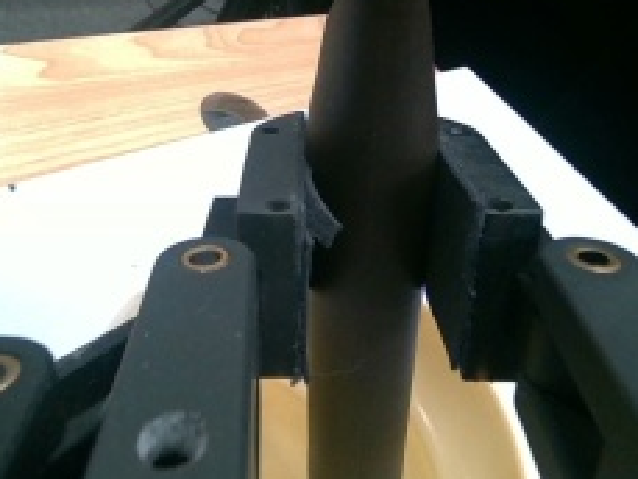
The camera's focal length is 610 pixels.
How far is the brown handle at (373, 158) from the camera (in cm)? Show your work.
Actual size ≈ 1.9 cm
Opposite edges: (307, 158), (436, 158)
Apparent size = 436 - 307 = 129 px
Depth = focal length · actual size / apparent size = 610 · 1.9 / 129 = 9.0 cm
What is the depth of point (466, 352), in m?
0.083
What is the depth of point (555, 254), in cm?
7.3
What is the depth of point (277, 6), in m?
1.486
